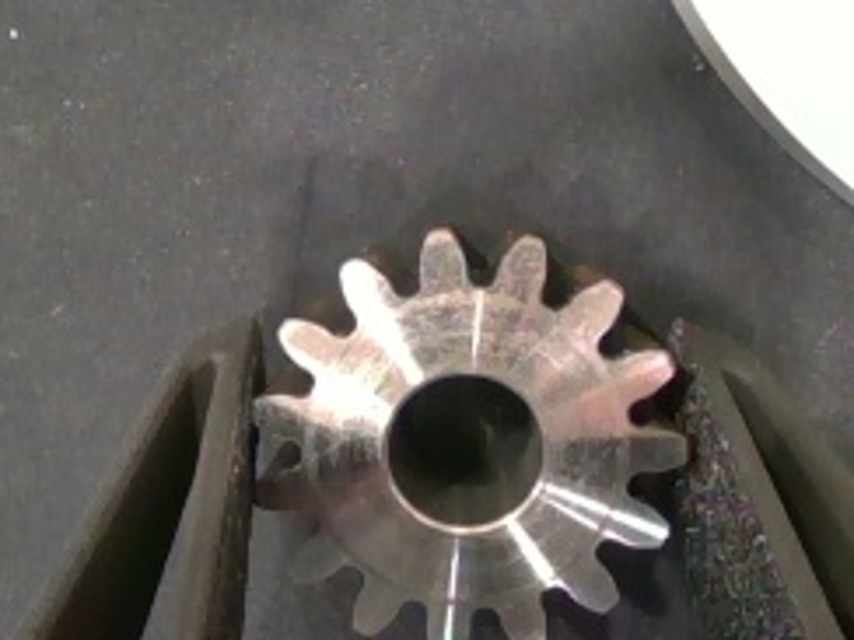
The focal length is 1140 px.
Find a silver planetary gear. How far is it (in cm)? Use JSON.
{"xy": [467, 480], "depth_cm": 11.7}
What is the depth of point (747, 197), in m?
0.127
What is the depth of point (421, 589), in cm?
11.5
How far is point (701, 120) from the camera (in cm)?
12.5
